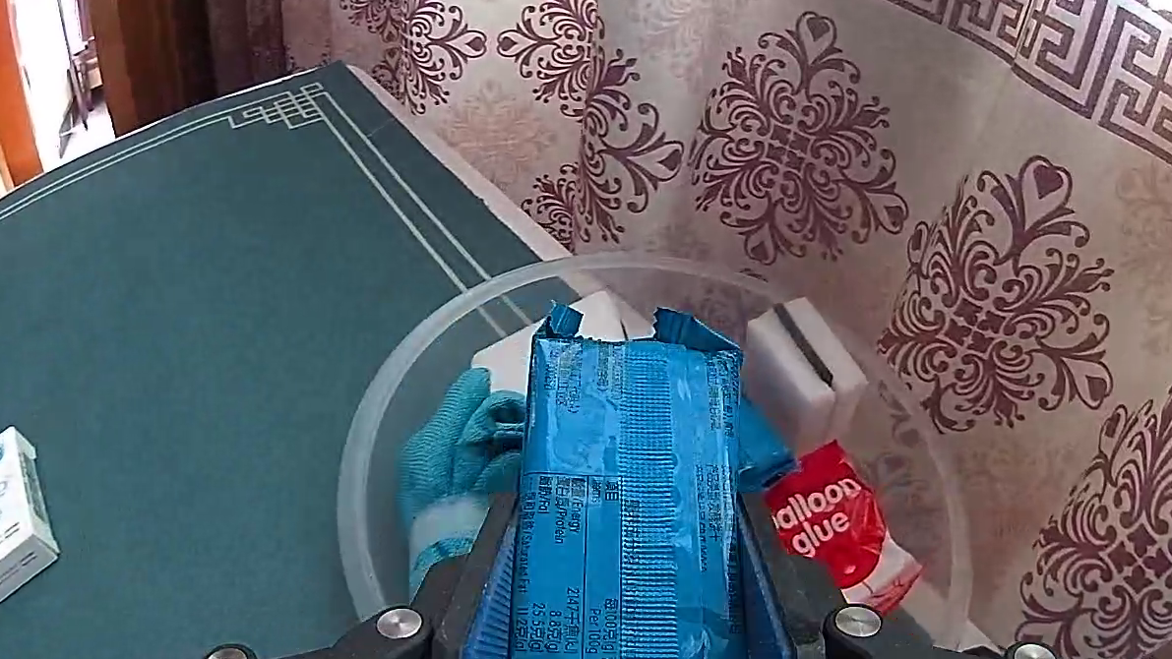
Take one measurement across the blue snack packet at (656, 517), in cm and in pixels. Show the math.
True span ≈ 4.0 cm
Endpoints: (516, 512), (735, 520)
Span in pixels = sqrt((735 - 516)^2 + (520 - 512)^2) = 219 px
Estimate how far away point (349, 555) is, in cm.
15.7
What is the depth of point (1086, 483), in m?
0.182
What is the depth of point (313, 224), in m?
0.302
